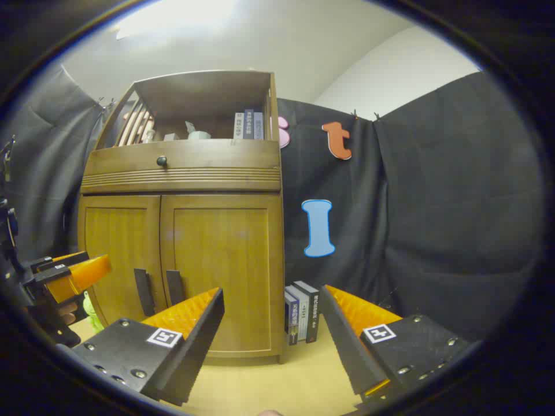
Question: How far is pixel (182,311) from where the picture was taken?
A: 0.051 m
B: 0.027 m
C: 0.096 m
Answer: C: 0.096 m

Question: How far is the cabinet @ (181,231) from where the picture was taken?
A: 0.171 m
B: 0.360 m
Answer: B: 0.360 m

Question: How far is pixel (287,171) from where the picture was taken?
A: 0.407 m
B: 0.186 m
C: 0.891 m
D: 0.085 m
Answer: C: 0.891 m

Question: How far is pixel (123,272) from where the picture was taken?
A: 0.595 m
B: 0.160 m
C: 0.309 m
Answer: C: 0.309 m

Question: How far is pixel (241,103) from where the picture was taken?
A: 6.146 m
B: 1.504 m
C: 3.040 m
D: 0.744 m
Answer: D: 0.744 m

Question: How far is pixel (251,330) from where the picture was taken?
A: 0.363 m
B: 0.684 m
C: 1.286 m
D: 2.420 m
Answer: A: 0.363 m

